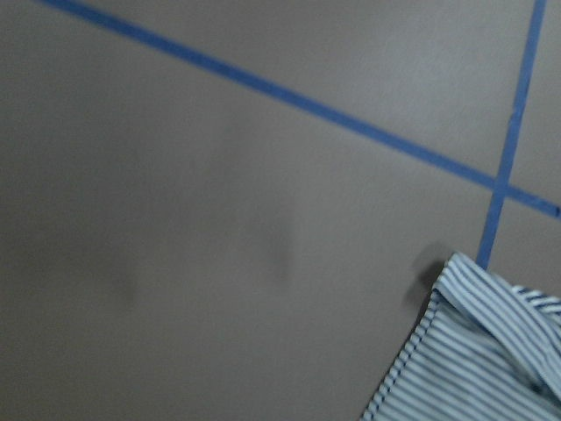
Is the point at (507,331) in excess of 10 centimetres from the lens?
A: No B: Yes
Answer: B
distance from camera to the point at (255,81)?
A: 45 centimetres B: 75 centimetres C: 27 centimetres
Answer: C
Please give distance of the point at (294,210) from the point at (7,282).
A: 17 centimetres B: 31 centimetres C: 9 centimetres
Answer: A
